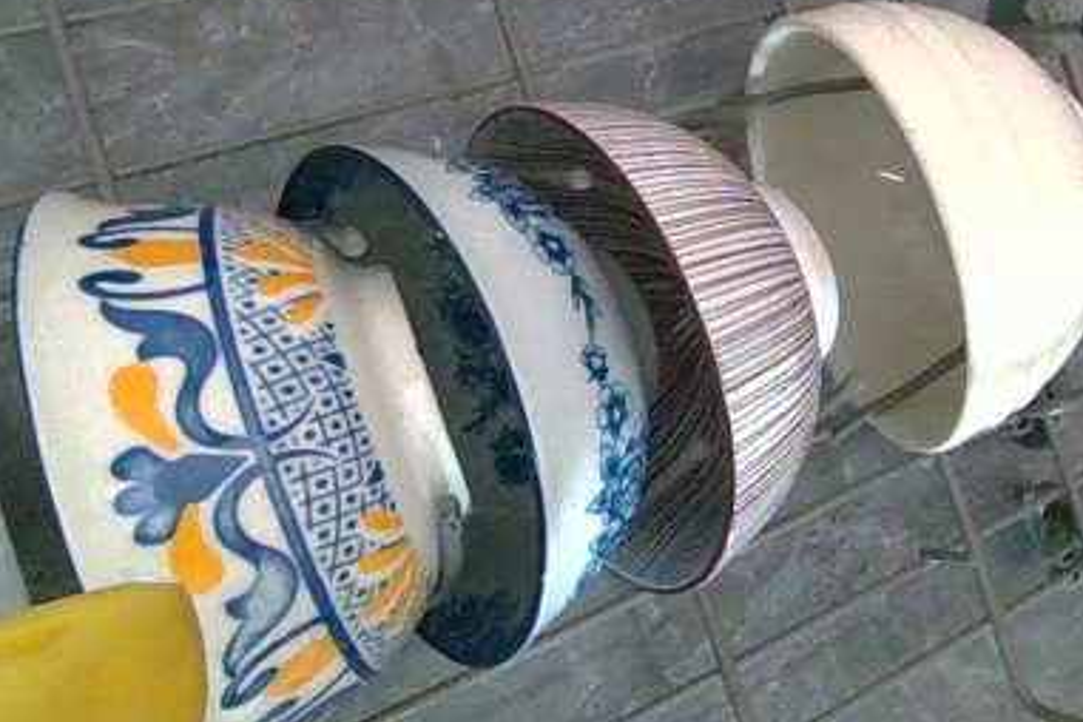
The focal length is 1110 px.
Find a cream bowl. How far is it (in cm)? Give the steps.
Pixel: (976, 203)
Opposite edges: (864, 3), (1026, 401)
Size in pixels = sqrt((1026 - 864)^2 + (401 - 3)^2) = 430 px
Physical size: about 9.8 cm
Depth = focal length * physical size / size in pixels = 1110 * 9.8 / 430 = 25.3 cm
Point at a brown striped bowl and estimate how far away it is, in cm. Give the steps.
Pixel: (692, 319)
Opposite edges: (612, 109), (755, 529)
Size in pixels = sqrt((755 - 612)^2 + (529 - 109)^2) = 444 px
Physical size: about 8.9 cm
Depth = focal length * physical size / size in pixels = 1110 * 8.9 / 444 = 22.2 cm
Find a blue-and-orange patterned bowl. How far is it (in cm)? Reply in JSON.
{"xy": [225, 459], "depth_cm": 17.4}
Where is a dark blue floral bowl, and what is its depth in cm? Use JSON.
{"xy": [513, 373], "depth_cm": 19.4}
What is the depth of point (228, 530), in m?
0.173
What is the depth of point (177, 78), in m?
0.305
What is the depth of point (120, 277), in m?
0.183
